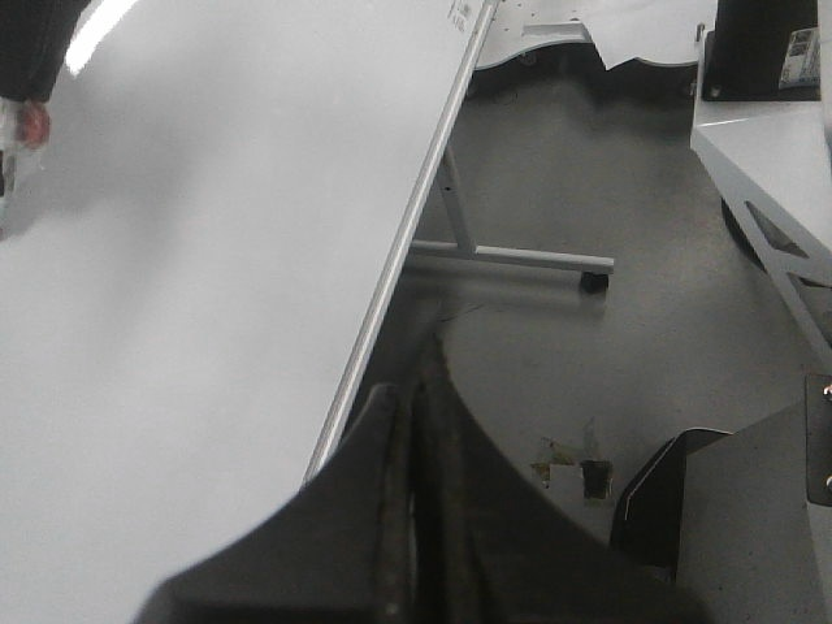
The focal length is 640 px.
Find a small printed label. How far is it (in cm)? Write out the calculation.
Pixel: (801, 65)
Endpoints: (799, 30), (799, 86)
Span in pixels = 86 - 30 = 56 px
True span ≈ 3.9 cm
Depth = focal length · true span / span in pixels = 640 · 3.9 / 56 = 44.6 cm
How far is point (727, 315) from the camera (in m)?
1.210
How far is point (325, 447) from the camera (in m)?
0.473
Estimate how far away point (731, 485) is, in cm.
70.2
